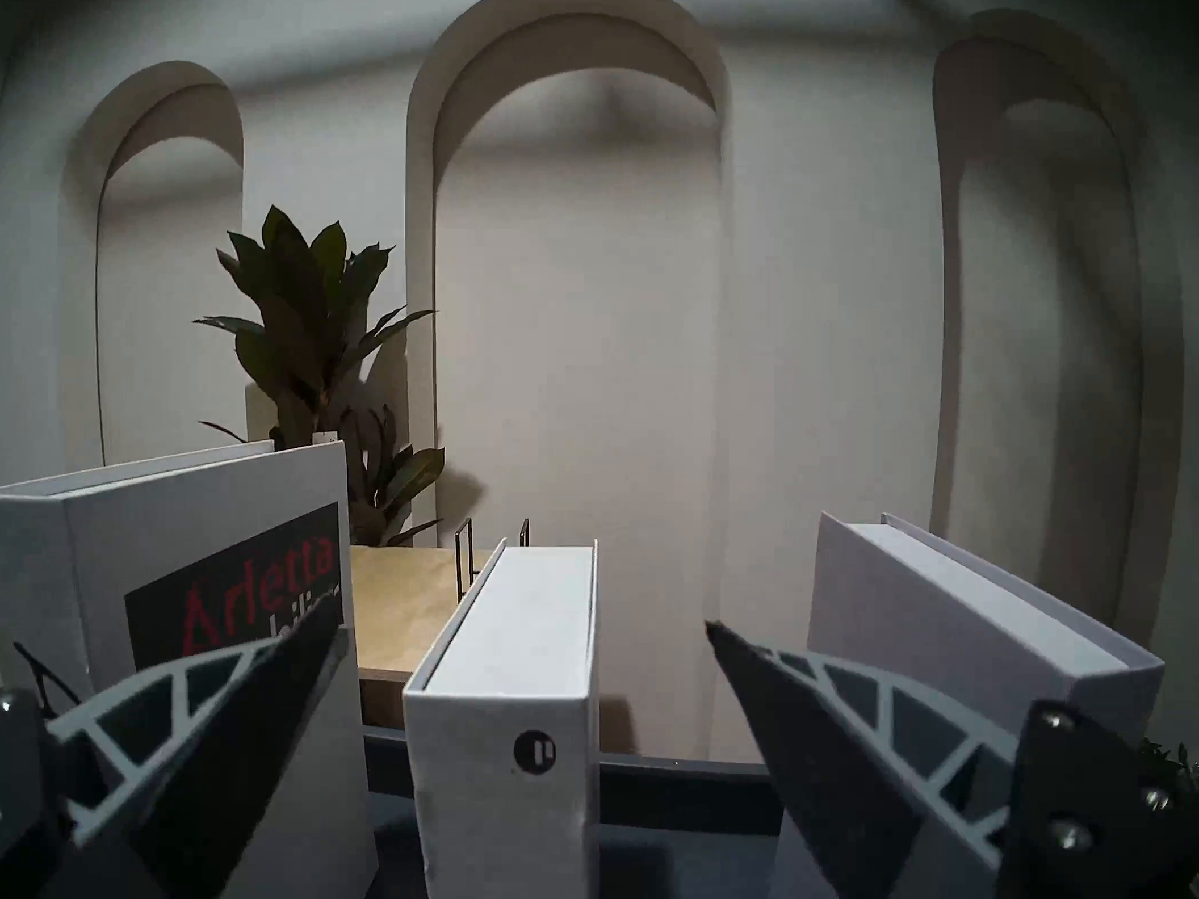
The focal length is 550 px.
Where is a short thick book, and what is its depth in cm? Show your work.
Location: (500, 708)
Opposite edges: (415, 794), (597, 794)
Size in the image = 597 - 415 = 182 px
Real size ≈ 4.7 cm
Distance from the camera = focal length × real size / size in the image = 550 × 4.7 / 182 = 14.2 cm
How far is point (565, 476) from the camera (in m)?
1.565
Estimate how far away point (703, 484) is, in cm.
149.6
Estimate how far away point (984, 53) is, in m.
1.178
